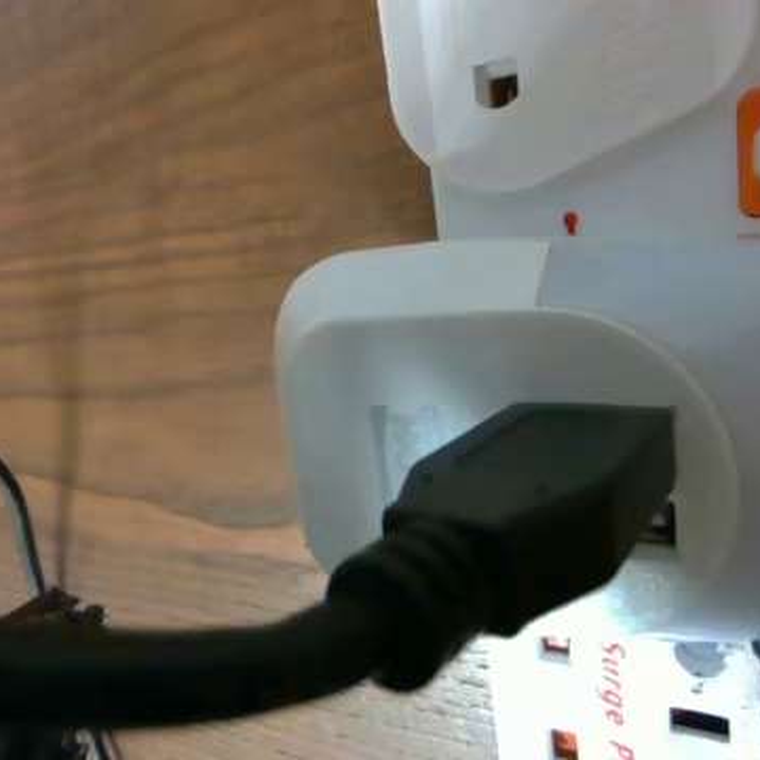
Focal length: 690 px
### Relative to the gripper, how far over to the left or right is the white adapter plug located at (438, 330)?
0.2 inches right.

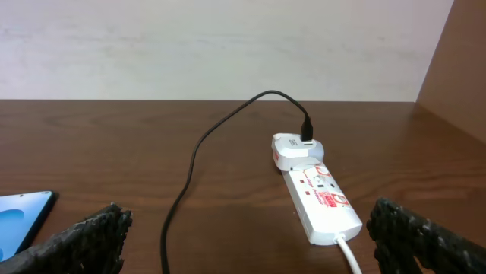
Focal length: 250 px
### Relative to the gripper, how far over to the left or right is the phone?
10.3 inches left.

